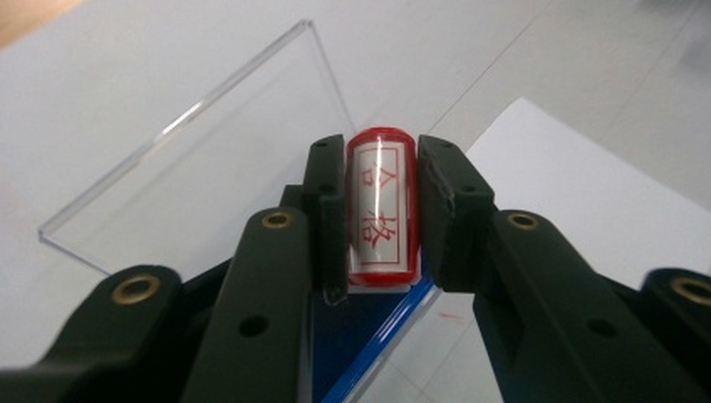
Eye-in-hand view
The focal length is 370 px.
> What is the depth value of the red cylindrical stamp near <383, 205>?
104mm.
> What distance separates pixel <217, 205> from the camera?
227mm.
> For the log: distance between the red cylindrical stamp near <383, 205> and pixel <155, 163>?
196mm.
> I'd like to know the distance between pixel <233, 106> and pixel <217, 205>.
76mm.
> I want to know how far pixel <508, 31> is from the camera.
283mm.
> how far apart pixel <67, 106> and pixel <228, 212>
152mm.
